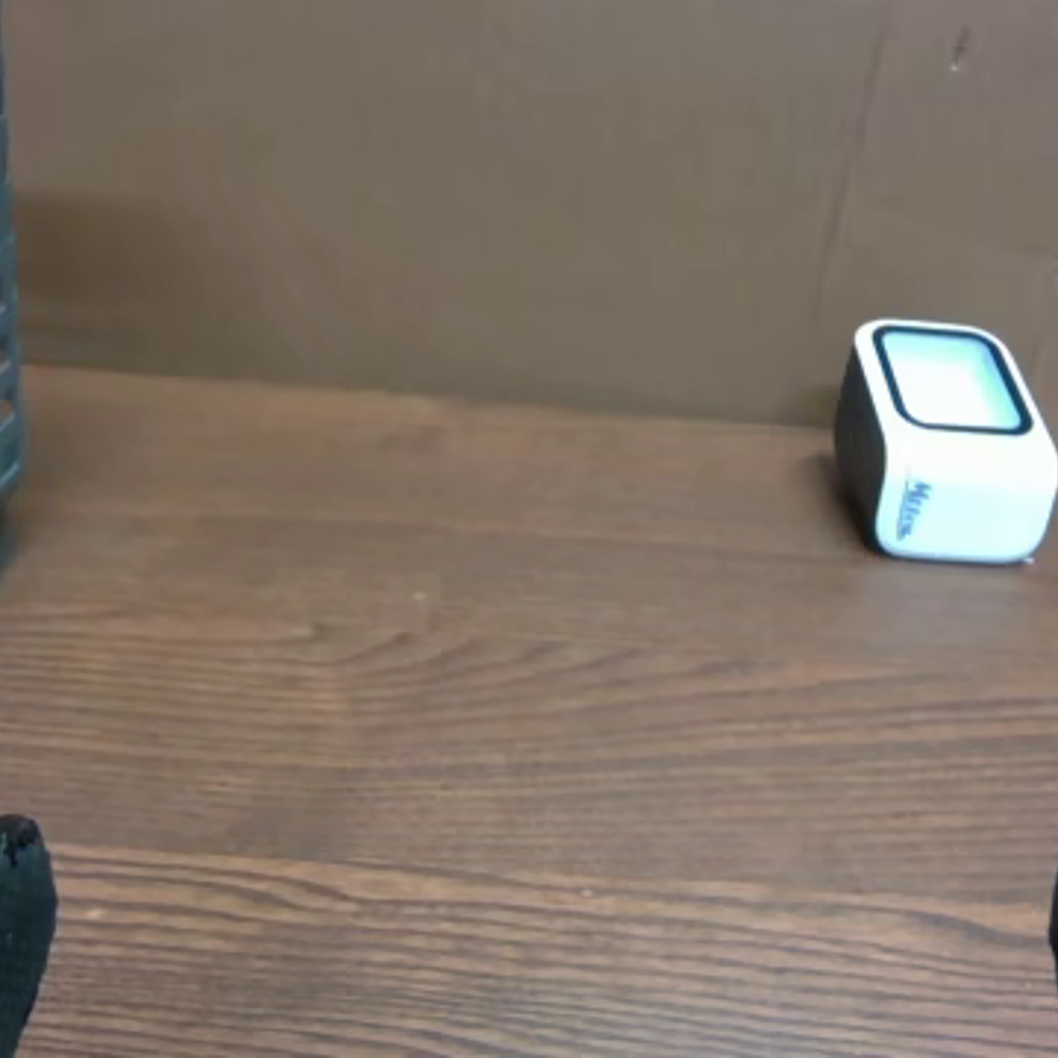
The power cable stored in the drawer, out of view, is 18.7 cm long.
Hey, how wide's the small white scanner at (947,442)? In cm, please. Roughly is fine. 11 centimetres
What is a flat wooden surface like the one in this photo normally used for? Putting things on
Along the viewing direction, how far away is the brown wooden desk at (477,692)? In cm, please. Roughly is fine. 37 centimetres
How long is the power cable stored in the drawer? 18.7 cm
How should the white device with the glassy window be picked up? Grip it gently by its sides and avoid touching the clear window.
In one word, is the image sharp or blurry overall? Blurry
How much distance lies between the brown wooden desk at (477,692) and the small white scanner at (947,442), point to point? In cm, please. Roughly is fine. 27 centimetres
